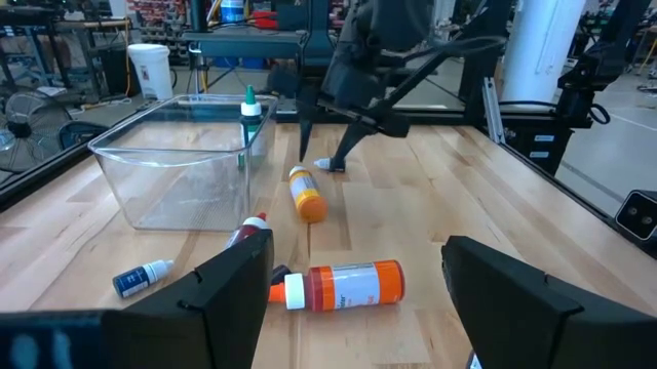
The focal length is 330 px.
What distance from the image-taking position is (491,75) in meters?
0.730

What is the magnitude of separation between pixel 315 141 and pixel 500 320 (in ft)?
1.893

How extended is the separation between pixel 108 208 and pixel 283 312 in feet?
0.960

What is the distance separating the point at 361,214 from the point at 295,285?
0.164m

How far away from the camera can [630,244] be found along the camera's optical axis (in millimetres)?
381

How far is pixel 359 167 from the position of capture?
0.544 metres

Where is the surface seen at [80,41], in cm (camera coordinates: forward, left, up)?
(286.7, 218.6, 128.6)

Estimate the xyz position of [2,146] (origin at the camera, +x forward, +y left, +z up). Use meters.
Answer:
(2.243, 2.237, 0.291)

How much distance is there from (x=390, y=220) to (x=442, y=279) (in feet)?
0.333

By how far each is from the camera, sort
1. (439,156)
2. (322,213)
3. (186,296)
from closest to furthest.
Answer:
(186,296) → (322,213) → (439,156)

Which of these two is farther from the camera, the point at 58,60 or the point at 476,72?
the point at 58,60

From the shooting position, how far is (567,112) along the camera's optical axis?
78.2 centimetres

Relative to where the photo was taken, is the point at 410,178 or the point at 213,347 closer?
the point at 213,347

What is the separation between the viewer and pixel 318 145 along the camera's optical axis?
24.60 inches

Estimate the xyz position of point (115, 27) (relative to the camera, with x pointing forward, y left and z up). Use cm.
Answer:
(295.3, 193.8, 145.3)

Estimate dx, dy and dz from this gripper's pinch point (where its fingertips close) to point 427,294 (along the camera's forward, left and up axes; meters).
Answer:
(0.199, -0.079, -0.080)

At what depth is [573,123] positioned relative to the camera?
31.12 inches

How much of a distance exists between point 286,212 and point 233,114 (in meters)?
0.209

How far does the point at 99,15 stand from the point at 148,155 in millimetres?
3545

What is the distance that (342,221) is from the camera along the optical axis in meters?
0.402

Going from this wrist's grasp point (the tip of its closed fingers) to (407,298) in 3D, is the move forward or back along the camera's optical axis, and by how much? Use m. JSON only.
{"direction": "forward", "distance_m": 0.195}

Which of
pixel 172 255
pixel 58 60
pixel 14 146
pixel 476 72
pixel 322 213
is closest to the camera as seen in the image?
pixel 172 255

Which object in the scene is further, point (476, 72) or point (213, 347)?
point (476, 72)

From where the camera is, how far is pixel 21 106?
2393 mm

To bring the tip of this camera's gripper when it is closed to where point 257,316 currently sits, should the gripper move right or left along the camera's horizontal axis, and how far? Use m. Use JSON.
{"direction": "left", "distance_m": 0.030}

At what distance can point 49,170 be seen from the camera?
0.498m

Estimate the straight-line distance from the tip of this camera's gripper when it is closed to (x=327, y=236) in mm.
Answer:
269
